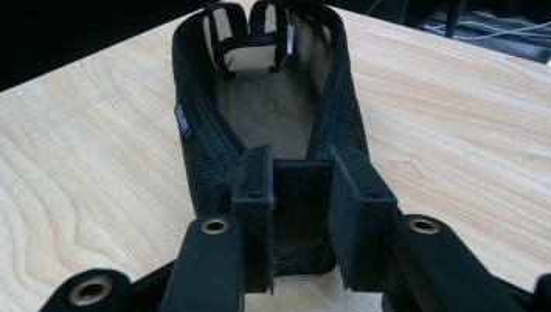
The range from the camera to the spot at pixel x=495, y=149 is 8.9 in.
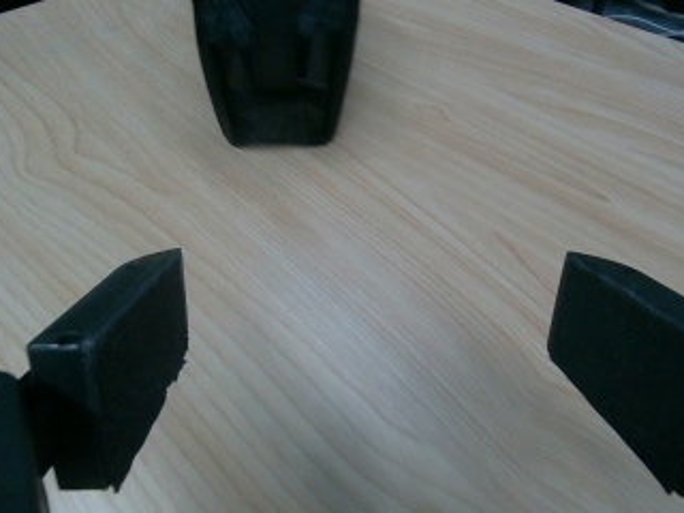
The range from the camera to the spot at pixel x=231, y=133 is 9.2 in.
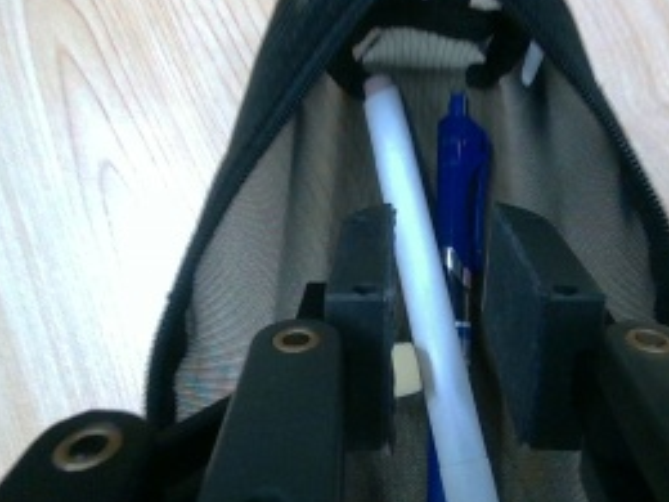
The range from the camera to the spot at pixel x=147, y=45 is 8.1 in.
